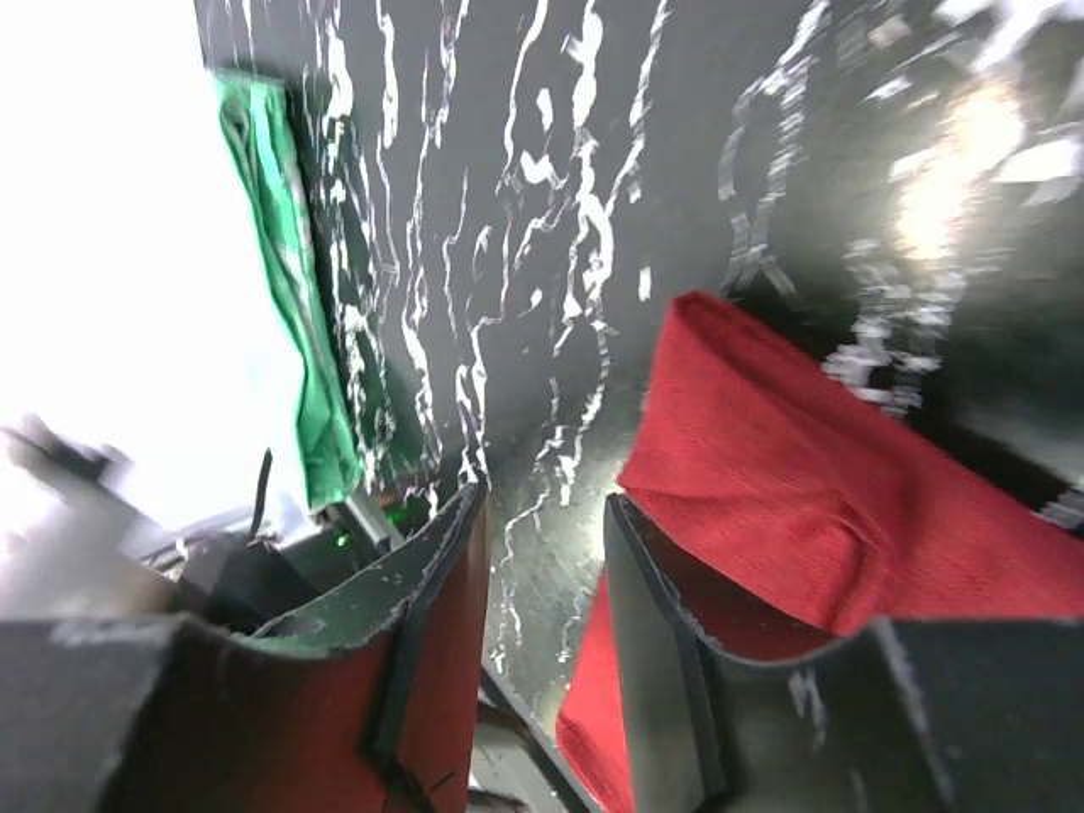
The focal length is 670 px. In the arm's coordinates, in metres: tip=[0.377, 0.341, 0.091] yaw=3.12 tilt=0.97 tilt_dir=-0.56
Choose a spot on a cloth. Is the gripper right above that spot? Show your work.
Cloth: pixel (254, 119)
Going straight down, the gripper lands at: (693, 433)
Error right in the picture ~ -0.331 m
Error up in the picture ~ 0.075 m
Picture right, in the arm's axes = (cos(yaw), sin(yaw)) = (cos(3.12), sin(3.12)) = (-1.000, 0.022)
Picture up, in the arm's axes = (-sin(yaw), cos(yaw)) = (-0.022, -1.000)
Move = error right * picture right + error up * picture up = -0.331 * (-1.000, 0.022) + 0.075 * (-0.022, -1.000) = (0.329, -0.082) m
New position = tip + move = (0.377, 0.341) + (0.329, -0.082) = (0.706, 0.259) m
Length of the move = sqrt(0.329**2 + (-0.082)**2) = 0.339 m
Lined up (within 0.02 m)? 0.339 >= 0.02, so no
